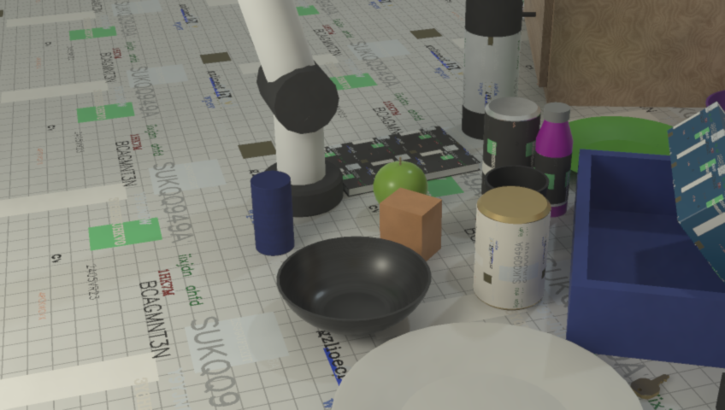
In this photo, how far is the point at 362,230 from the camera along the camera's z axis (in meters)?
1.186

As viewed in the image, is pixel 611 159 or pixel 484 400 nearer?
pixel 484 400

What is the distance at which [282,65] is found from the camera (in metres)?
1.136

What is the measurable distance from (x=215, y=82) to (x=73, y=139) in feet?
0.888

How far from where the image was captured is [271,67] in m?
1.141

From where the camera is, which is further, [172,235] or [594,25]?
[594,25]

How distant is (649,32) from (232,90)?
63.2 centimetres

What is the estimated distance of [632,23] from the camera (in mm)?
1428

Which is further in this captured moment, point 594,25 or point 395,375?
point 594,25

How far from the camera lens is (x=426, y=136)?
1.384 m

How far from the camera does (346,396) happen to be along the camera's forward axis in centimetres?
89.1

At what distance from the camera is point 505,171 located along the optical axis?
3.697ft

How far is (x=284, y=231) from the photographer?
1127 millimetres

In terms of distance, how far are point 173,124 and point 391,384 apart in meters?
0.683

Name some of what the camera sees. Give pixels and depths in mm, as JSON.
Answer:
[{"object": "bowl", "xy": [354, 284], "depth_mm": 1073}, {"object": "cylinder", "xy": [273, 213], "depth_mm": 1111}]

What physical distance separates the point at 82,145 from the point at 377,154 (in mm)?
417

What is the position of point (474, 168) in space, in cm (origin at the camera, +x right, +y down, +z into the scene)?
(14.7, -4.7, 131.3)

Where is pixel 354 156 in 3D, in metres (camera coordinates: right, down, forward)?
(-0.011, -0.064, 1.331)
